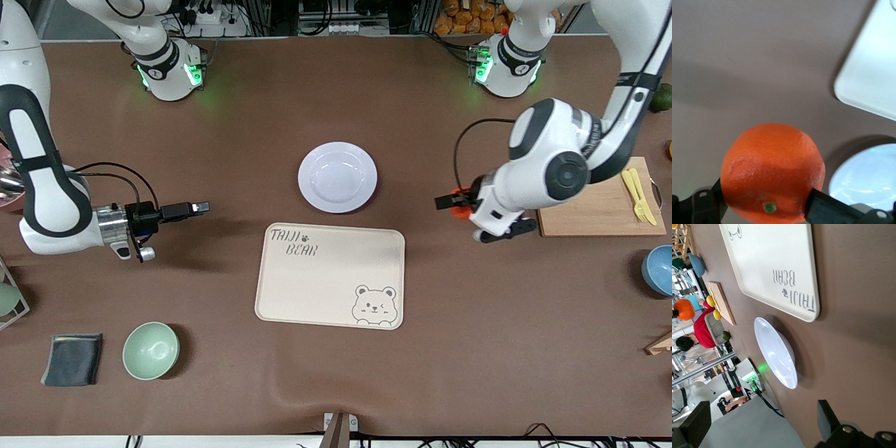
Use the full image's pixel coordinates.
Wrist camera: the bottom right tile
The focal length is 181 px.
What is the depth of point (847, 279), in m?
0.222
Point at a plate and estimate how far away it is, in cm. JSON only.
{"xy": [775, 352], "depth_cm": 56.0}
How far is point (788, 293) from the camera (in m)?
0.356
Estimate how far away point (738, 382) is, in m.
1.018
